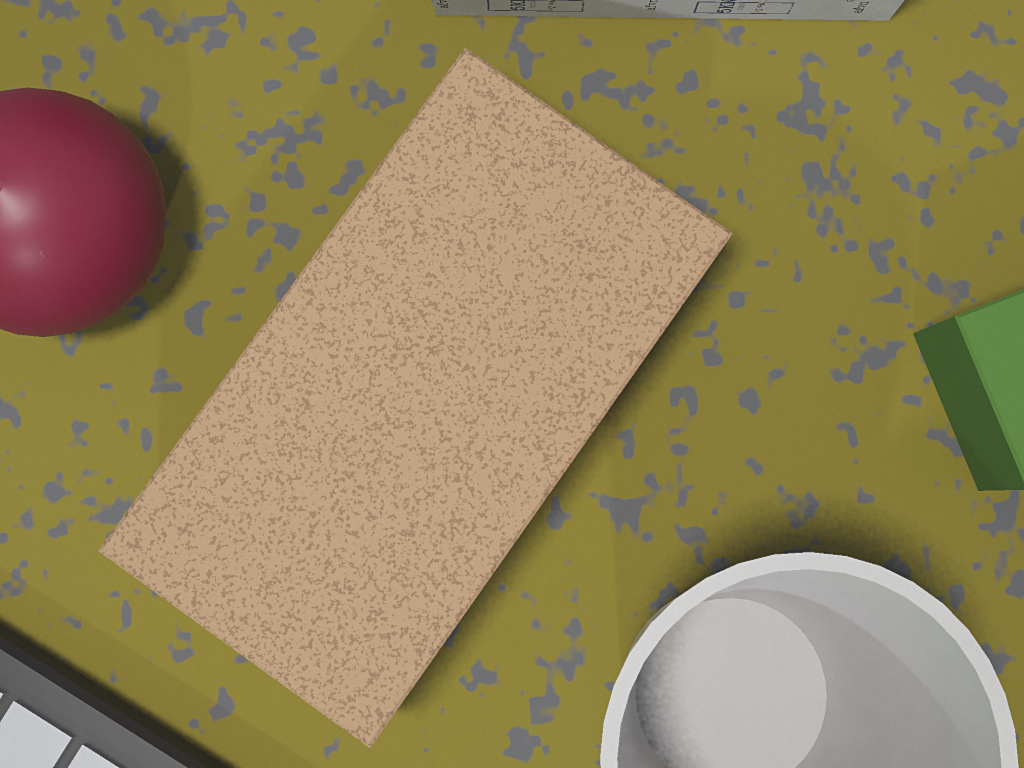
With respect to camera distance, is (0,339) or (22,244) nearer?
(22,244)

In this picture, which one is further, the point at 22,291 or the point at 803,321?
the point at 803,321

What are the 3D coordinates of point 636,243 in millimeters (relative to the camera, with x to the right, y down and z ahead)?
(27, -30, 304)

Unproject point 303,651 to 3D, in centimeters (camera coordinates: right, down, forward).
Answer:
(-4.3, 5.6, 29.6)

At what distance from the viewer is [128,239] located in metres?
0.32

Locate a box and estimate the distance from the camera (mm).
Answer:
[415, 396], 301 mm

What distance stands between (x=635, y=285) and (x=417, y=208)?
0.162ft

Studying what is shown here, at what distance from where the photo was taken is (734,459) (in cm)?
35.2

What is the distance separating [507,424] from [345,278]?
0.05m

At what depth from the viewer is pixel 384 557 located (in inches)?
11.74

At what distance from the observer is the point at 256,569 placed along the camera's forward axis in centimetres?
29.8

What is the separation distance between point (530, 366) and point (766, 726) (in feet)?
0.37

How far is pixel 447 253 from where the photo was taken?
0.30 m

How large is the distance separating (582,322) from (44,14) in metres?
0.17

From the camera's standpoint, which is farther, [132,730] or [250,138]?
[250,138]

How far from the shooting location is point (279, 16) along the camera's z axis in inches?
14.23

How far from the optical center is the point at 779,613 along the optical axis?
34.5 centimetres

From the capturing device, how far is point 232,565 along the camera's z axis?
29.8cm
